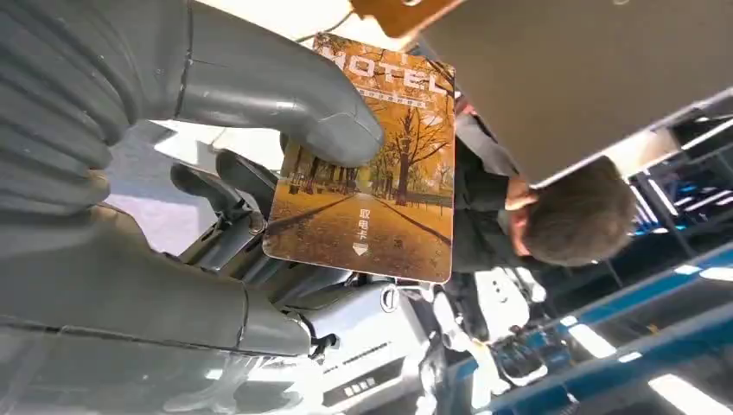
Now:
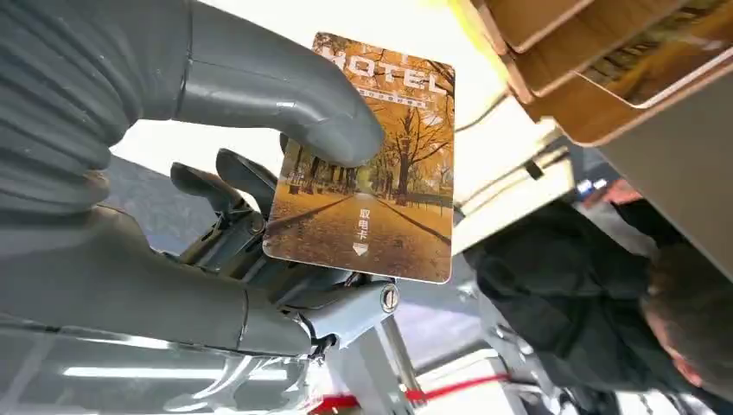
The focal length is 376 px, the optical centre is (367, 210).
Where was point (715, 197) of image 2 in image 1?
[508, 99]
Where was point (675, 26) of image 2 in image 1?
out of view
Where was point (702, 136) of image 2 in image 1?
[508, 51]
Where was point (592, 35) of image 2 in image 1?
out of view
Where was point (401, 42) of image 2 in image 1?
out of view
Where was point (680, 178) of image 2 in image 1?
[490, 85]
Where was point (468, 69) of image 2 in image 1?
out of view
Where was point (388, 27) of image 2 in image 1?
out of view
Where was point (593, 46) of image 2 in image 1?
out of view
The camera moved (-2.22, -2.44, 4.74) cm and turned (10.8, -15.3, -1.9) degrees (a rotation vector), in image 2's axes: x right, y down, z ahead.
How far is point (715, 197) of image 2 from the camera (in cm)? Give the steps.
Same point in image 1: (508, 99)
Lens distortion: small
Corrected for the turn = (508, 99) rotated by (-10.8, 15.3, 1.9) degrees = (633, 169)
Disparity in x = 633 - 715 = -82 px
Pixels from centre = 633 - 367 = 266 px
Depth = (focal length * move right - pixels from centre * move ahead) / disparity = (376 * (-2.22) - 266 * 4.74) / (-82) = (-834.72 - 1260.84) / (-82) = -2095.56 / (-82) = 25.6 cm
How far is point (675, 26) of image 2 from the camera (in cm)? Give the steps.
Same point in image 1: out of view, so can't triangulate
Depth ~ 13.4 cm
